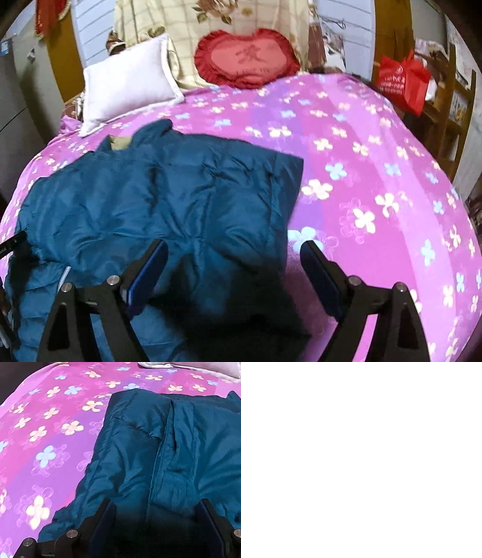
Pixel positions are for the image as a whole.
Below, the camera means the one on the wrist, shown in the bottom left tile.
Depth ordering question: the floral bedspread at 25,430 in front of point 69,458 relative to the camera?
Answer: No
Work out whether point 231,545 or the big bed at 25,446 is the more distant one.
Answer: The big bed at 25,446
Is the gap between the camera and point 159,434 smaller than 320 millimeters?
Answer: Yes
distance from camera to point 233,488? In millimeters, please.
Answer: 105 millimeters
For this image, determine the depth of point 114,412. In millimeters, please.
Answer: 185 millimeters
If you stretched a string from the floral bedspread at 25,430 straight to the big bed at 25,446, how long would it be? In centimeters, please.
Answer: 5.2 centimeters
